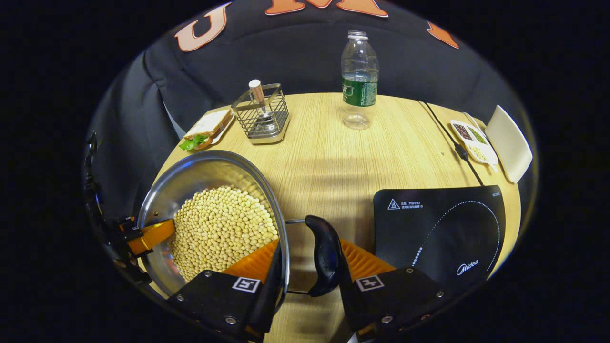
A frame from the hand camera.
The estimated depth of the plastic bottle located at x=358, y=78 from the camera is nineteen centimetres.
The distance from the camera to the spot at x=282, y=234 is eleven centimetres.
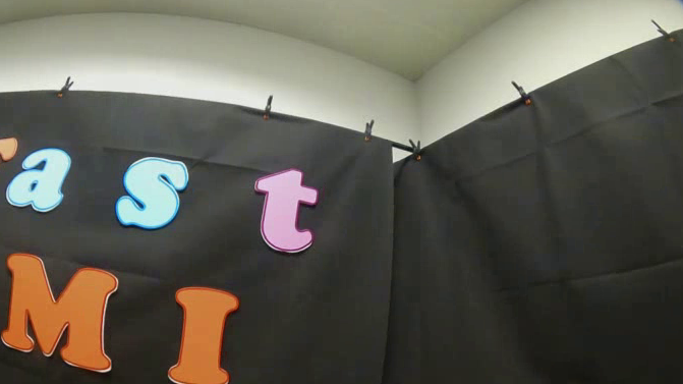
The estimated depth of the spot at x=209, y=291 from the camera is seventy-three centimetres.
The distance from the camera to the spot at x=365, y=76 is two hundred thirteen centimetres.
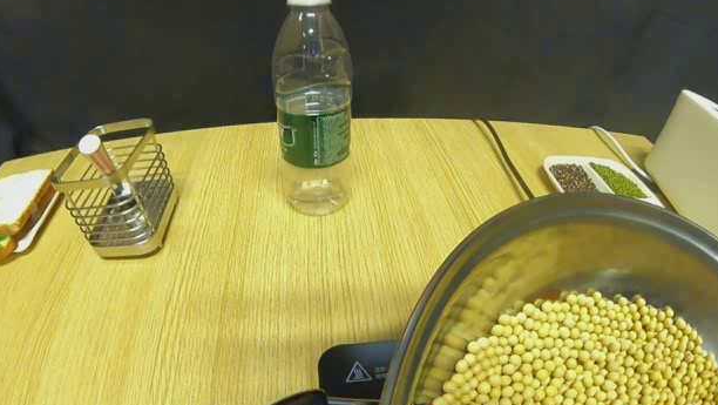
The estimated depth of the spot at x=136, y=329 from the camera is twenty-five centimetres.
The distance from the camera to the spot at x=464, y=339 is seventeen centimetres.
